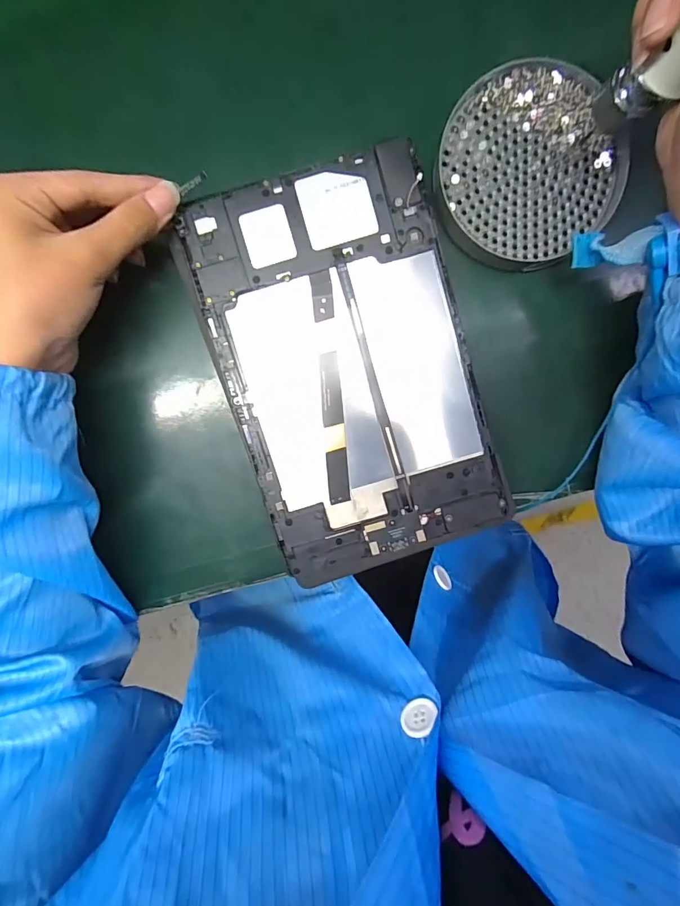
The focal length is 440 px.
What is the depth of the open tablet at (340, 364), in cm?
27.8
